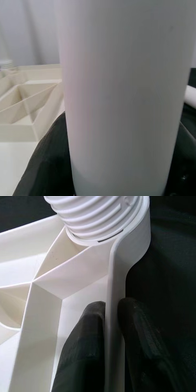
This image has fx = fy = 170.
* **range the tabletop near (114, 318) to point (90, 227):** 5 cm
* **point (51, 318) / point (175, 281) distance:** 10 cm
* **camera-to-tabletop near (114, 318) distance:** 8 cm
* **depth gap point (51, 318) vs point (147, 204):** 4 cm
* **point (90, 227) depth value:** 10 cm
